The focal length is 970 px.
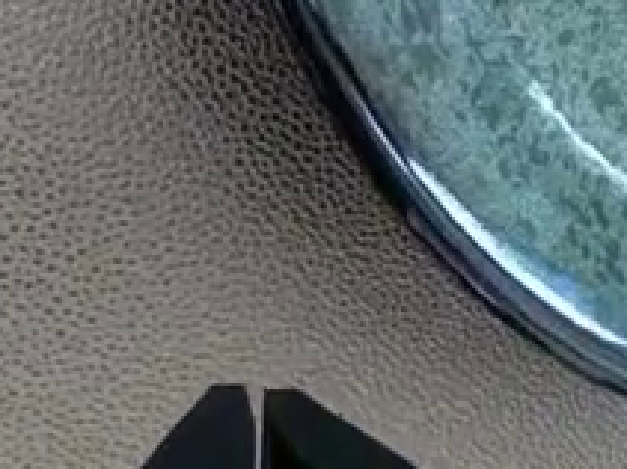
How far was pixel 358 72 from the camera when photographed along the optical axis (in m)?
0.130

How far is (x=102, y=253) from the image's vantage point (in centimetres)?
12.4

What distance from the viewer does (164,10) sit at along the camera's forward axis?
123 mm

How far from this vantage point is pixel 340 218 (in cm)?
13.8

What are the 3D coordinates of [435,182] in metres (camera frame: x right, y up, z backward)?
(0.016, 0.007, -0.136)

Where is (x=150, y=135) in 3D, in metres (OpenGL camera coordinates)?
(-0.022, 0.013, -0.125)

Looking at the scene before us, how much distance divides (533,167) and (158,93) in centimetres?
5.5

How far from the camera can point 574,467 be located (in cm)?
16.0

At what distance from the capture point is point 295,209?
0.443 ft

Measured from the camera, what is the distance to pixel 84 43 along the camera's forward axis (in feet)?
0.393

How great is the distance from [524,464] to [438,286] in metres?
0.034

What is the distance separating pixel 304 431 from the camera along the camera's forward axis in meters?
0.091

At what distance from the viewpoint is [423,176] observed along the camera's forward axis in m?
0.135

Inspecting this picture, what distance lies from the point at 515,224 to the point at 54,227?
0.212 ft

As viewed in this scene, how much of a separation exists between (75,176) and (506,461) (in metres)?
0.081

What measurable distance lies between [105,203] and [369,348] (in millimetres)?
45

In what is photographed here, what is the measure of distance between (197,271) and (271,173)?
17mm

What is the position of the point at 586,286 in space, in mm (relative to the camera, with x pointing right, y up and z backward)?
(39, -8, -147)

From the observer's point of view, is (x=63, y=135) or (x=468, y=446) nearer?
(x=63, y=135)
